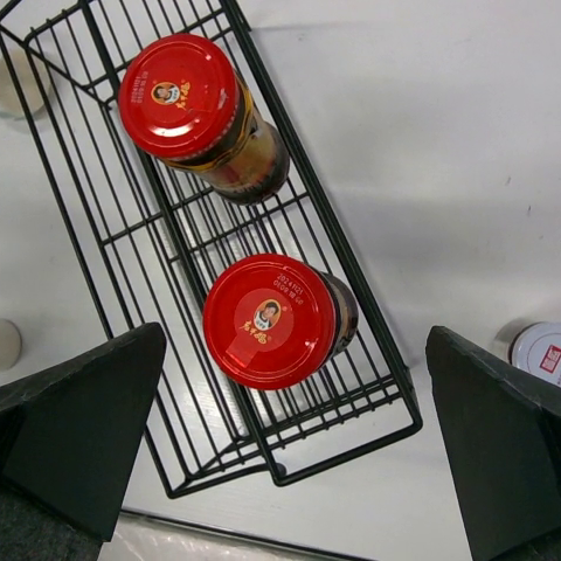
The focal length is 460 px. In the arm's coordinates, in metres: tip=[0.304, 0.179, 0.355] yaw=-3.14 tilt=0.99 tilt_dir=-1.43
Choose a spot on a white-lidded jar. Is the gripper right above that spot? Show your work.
White-lidded jar: pixel (555, 353)
Spot straight below the gripper: (330, 332)
Error right in the picture ≈ 0.148 m
Error up in the picture ≈ -0.017 m
Picture right, in the arm's axes = (cos(yaw), sin(yaw)) = (cos(-3.14), sin(-3.14)) = (-1.000, -0.002)
Picture up, in the arm's axes = (-sin(yaw), cos(yaw)) = (0.002, -1.000)
Move = error right · picture right + error up · picture up = 0.148 · (-1.000, -0.002) + (-0.017) · (0.002, -1.000) = (-0.148, 0.017) m
Goal = tip + move = (0.304, 0.179) + (-0.148, 0.017) = (0.156, 0.196) m
Distance to move = √((-0.148)² + 0.017²) = 0.149 m
Lined up (within 0.02 m)? 0.149 ≥ 0.02, so no
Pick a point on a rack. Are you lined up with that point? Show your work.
Rack: pixel (338, 409)
Spot straight below the gripper: (330, 332)
Error right in the picture ≈ -0.040 m
Error up in the picture ≈ -0.083 m
Picture right, in the arm's axes = (cos(yaw), sin(yaw)) = (cos(-3.14), sin(-3.14)) = (-1.000, -0.002)
Picture up, in the arm's axes = (-sin(yaw), cos(yaw)) = (0.002, -1.000)
Move = error right · picture right + error up · picture up = -0.040 · (-1.000, -0.002) + (-0.083) · (0.002, -1.000) = (0.040, 0.083) m
Goal = tip + move = (0.304, 0.179) + (0.040, 0.083) = (0.344, 0.262) m
Distance to move = √(0.040² + 0.083²) = 0.092 m
Lined up (within 0.02 m)? 0.092 ≥ 0.02, so no
